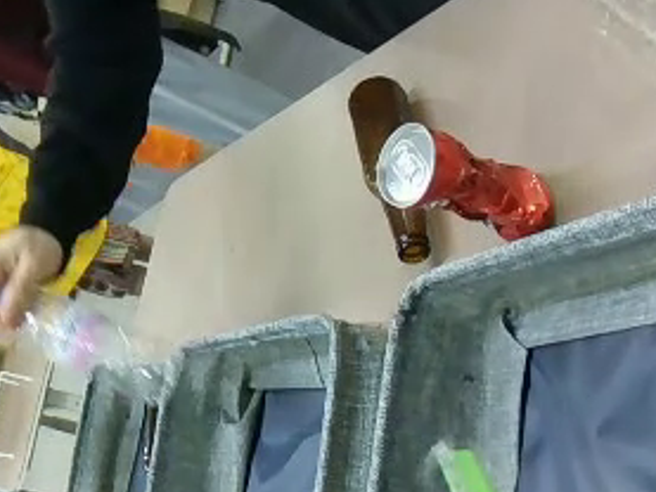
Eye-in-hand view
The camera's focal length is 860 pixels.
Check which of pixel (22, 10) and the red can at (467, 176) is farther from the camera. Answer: Pixel (22, 10) is further.
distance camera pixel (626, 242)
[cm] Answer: Somewhere near 41.6 cm.
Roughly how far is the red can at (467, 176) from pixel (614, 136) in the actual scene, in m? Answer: Around 0.109 m, point to point.
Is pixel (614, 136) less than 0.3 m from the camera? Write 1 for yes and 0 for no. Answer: 0
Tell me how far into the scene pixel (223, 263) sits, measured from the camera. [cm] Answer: It's roughly 105.0 cm from the lens.
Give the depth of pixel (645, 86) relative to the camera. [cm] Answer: The depth is 52.6 cm.
